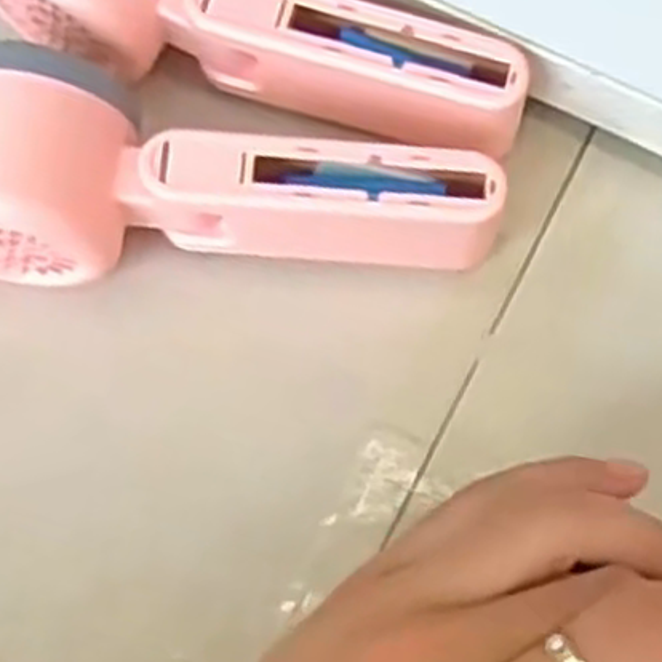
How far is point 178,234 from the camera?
0.357m

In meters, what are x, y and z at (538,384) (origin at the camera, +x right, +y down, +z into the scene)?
(0.064, 0.016, 0.345)

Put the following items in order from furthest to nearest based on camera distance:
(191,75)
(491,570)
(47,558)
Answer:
(191,75), (47,558), (491,570)

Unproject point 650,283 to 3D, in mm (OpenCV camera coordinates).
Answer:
(101, -15, 354)

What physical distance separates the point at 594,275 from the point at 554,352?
0.029m

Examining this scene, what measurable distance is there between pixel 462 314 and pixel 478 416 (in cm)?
3.4

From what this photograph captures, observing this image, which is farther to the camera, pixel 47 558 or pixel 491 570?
pixel 47 558

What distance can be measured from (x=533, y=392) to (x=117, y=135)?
145 millimetres

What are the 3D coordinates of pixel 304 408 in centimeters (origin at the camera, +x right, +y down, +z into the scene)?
(-0.8, 2.4, 35.1)

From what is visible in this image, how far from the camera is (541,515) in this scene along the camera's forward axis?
0.879 ft

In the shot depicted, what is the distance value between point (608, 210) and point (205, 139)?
0.129 meters

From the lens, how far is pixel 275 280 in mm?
370

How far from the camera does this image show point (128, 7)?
35.5 centimetres

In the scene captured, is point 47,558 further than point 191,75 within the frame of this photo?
No

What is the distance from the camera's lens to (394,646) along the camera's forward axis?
0.240m

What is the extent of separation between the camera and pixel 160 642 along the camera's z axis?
321 millimetres

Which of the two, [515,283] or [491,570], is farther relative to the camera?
[515,283]

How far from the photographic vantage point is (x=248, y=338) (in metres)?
0.363

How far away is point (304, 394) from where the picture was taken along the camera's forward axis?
0.354 metres

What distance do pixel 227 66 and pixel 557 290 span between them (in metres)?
0.125

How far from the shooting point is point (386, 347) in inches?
14.02

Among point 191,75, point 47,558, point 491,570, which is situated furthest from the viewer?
point 191,75
